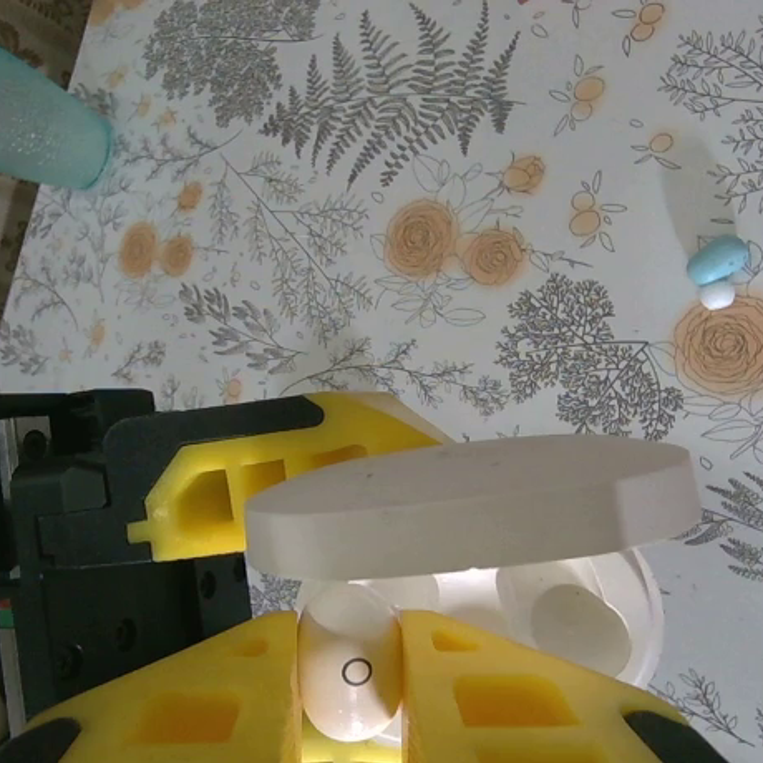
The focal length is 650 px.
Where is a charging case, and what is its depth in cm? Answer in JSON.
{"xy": [470, 506], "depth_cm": 6.9}
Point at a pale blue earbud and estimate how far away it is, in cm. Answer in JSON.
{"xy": [717, 266], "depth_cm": 23.9}
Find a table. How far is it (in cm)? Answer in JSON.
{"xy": [355, 199], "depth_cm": 35.0}
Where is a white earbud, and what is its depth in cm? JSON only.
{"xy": [350, 699], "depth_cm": 8.4}
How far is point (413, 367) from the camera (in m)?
0.32
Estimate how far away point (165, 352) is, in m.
0.42
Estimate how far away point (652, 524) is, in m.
0.07
